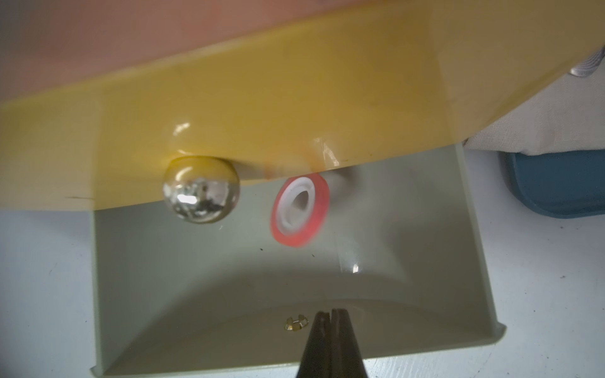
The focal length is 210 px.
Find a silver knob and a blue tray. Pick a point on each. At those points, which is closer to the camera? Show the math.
Silver knob: at (200, 189), depth ≈ 6.3 cm
Blue tray: at (557, 183), depth ≈ 18.3 cm
Depths: 6.3 < 18.3
Answer: silver knob
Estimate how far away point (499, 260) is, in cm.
18.7
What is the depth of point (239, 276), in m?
0.181
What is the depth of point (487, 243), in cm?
18.9
